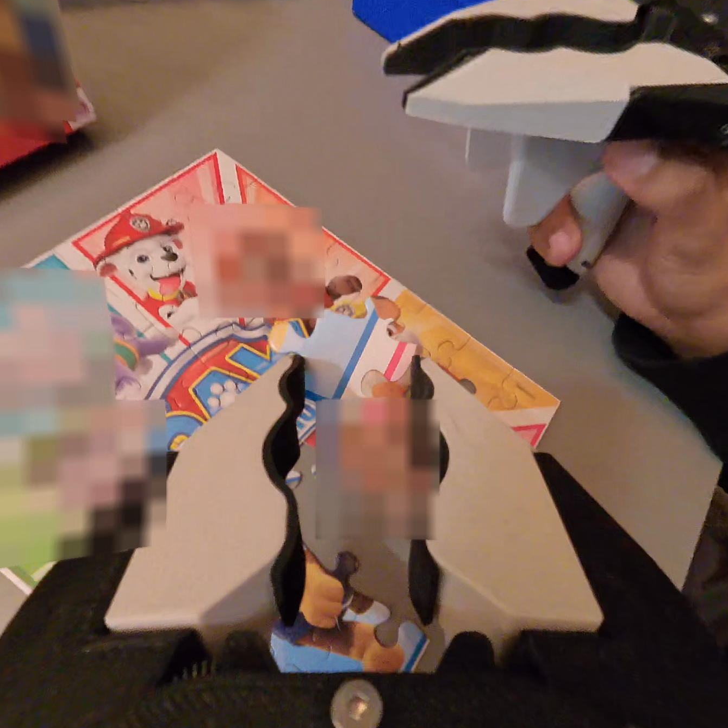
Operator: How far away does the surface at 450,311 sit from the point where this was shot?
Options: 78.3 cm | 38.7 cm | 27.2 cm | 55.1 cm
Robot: 27.2 cm
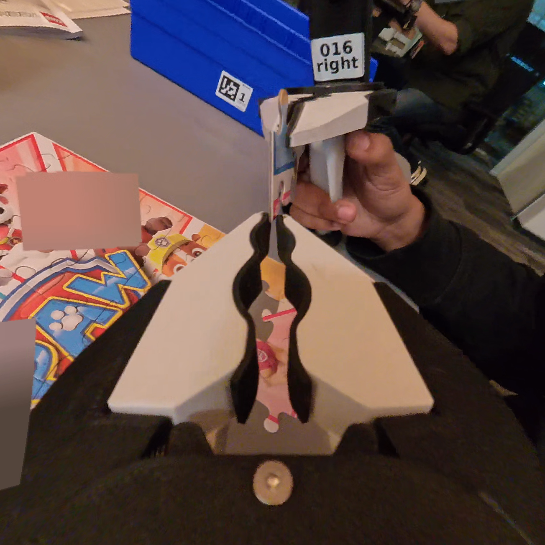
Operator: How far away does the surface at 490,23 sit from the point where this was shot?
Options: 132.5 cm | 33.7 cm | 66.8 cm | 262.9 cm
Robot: 132.5 cm
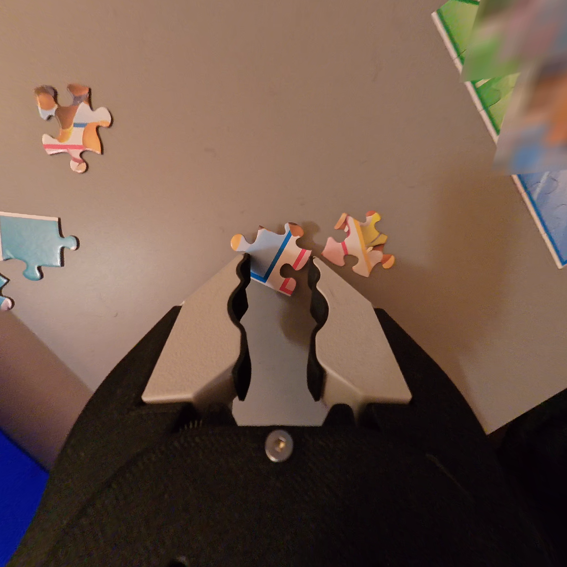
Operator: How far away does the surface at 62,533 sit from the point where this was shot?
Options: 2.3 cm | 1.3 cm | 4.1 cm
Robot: 4.1 cm
